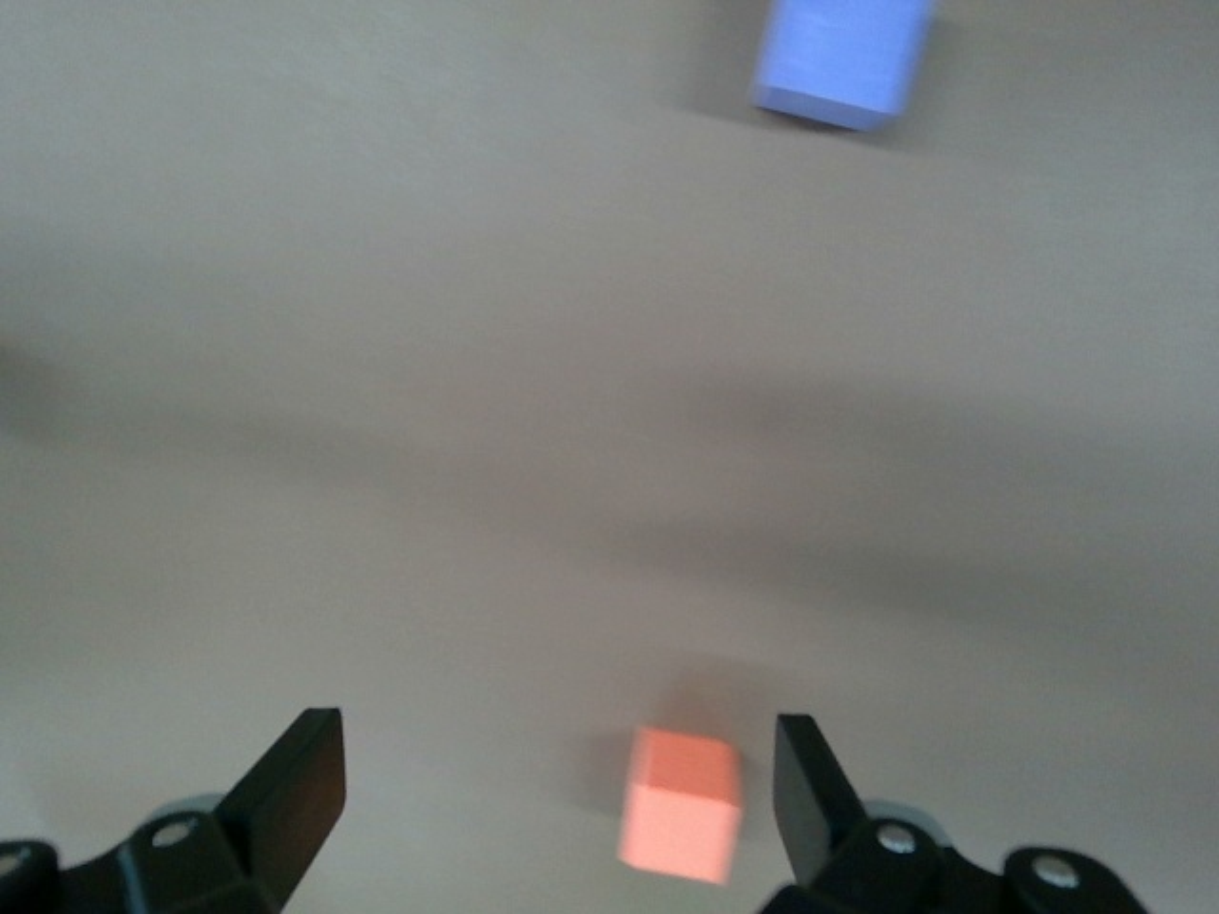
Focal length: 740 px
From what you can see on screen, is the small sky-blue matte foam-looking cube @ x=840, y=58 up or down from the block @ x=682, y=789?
Up.
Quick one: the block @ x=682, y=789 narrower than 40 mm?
No.
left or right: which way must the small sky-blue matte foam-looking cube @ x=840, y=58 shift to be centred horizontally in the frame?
Left.
